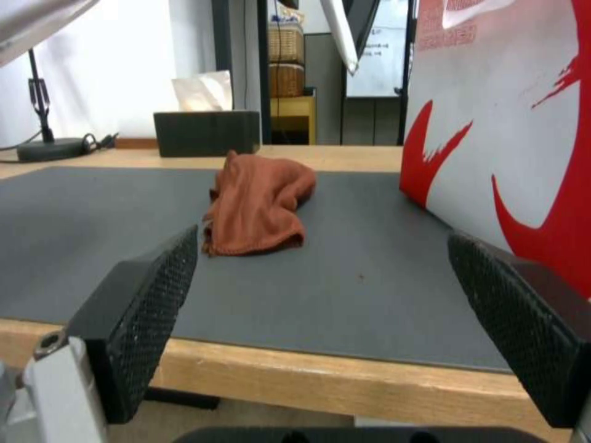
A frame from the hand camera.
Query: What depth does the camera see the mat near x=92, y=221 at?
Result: approximately 36.6 centimetres
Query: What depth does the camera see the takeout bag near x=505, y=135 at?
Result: approximately 24.4 centimetres
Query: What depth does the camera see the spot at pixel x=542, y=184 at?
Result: approximately 21.4 centimetres
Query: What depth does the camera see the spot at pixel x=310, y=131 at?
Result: approximately 234.7 centimetres
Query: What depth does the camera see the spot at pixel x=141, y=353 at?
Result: approximately 8.0 centimetres
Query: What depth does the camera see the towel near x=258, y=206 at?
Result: approximately 30.3 centimetres
